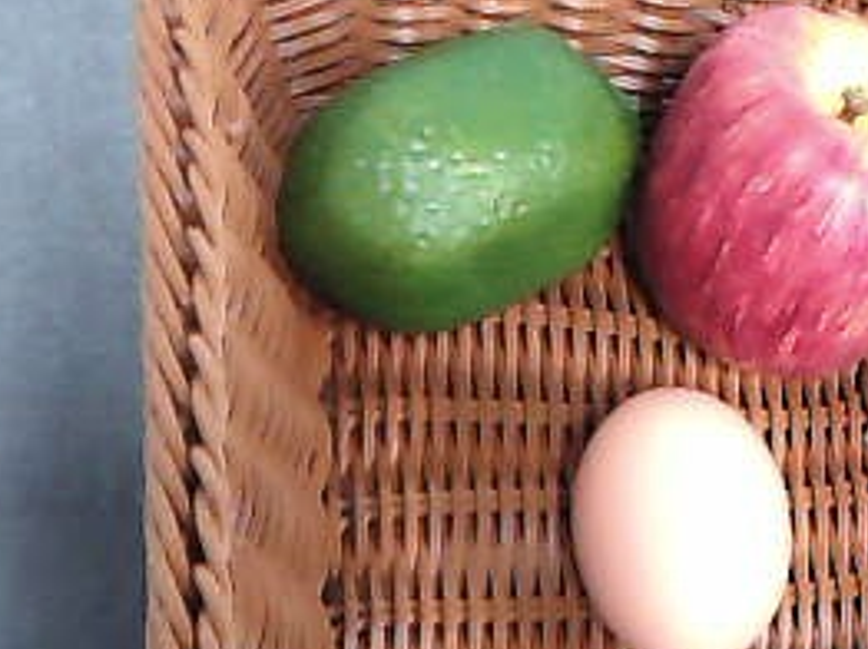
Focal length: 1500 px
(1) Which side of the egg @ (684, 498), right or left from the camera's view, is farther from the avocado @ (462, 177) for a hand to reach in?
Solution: right
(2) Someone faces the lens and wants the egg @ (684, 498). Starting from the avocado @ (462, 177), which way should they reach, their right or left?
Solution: left
